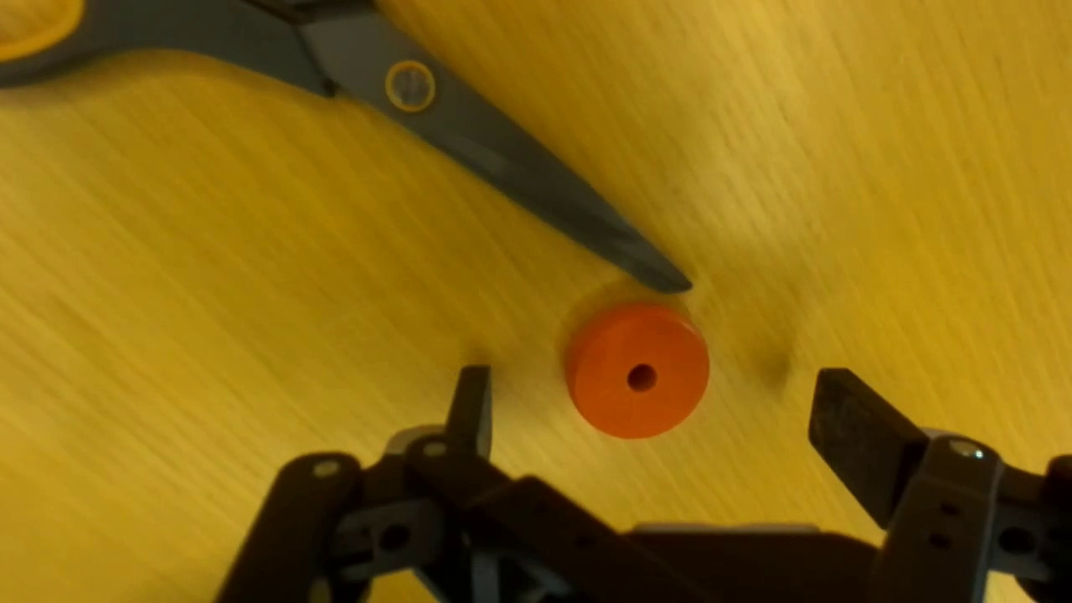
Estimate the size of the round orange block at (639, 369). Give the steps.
Physical size ≈ 3.7 cm
Opposite edges: (570, 393), (706, 348)
Size in the image = √((706 − 570)² + (393 − 348)²) = 143 px
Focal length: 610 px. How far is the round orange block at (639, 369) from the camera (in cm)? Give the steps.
Depth = focal length × physical size ÷ size in the image = 610 × 3.7 ÷ 143 = 15.8 cm
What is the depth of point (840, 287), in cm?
16.4
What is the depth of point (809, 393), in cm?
17.6
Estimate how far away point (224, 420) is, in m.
0.162
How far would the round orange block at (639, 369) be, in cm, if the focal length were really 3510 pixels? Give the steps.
Depth = focal length × physical size ÷ size in the image = 3510 × 3.7 ÷ 143 = 90.8 cm
